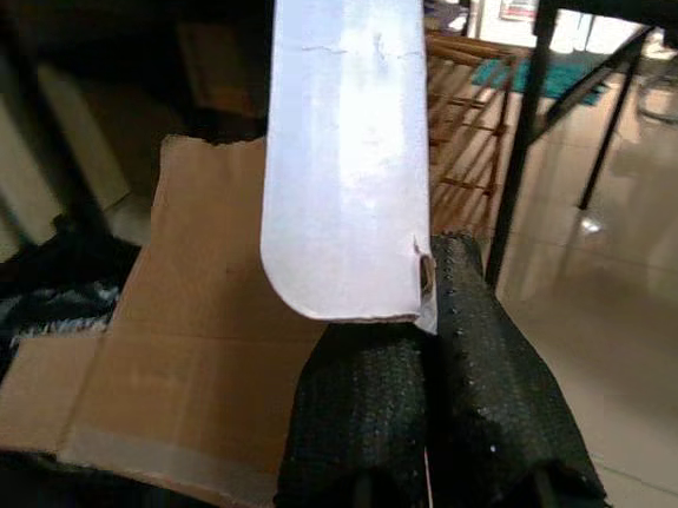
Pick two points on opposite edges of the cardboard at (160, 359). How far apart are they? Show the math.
Real size ≈ 11.6 cm
Opposite edges: (127, 475), (222, 147)
Size in the image = √((222 - 127)² + (475 - 147)²) = 341 px
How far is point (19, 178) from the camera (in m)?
0.981
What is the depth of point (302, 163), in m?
0.066
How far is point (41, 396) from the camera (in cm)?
15.2
